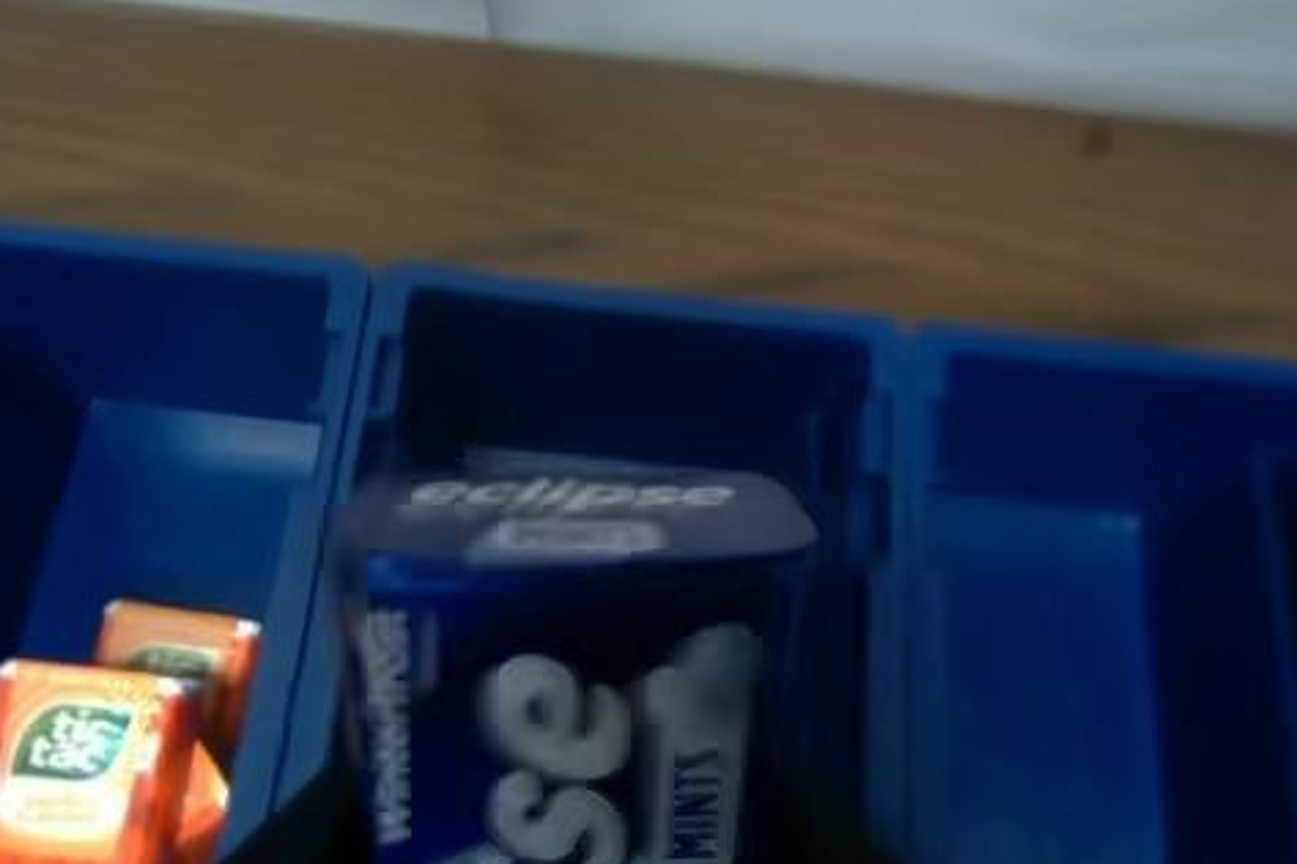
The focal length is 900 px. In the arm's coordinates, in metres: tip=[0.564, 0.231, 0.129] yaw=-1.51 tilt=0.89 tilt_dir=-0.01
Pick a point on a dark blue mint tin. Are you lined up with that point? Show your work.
Dark blue mint tin: at (585, 706)
Spot straight below the gripper: (591, 746)
Gap right in the picture ≈ -0.001 m
Gap up in the picture ≈ 0.003 m
Picture right, in the arm's axes = (cos(yaw), sin(yaw)) = (cos(-1.51), sin(-1.51)) = (0.061, -0.998)
Picture up, in the arm's axes = (-sin(yaw), cos(yaw)) = (0.998, 0.061)
Move = gap right × picture right + gap up × picture up = -0.001 × (0.061, -0.998) + 0.003 × (0.998, 0.061) = (0.003, 0.001) m
Goal = tip + move = (0.564, 0.231) + (0.003, 0.001) = (0.567, 0.232) m
Distance to move = √(0.003² + 0.001²) = 0.003 m
Lined up (within 0.02 m)? 0.003 < 0.02, so yes
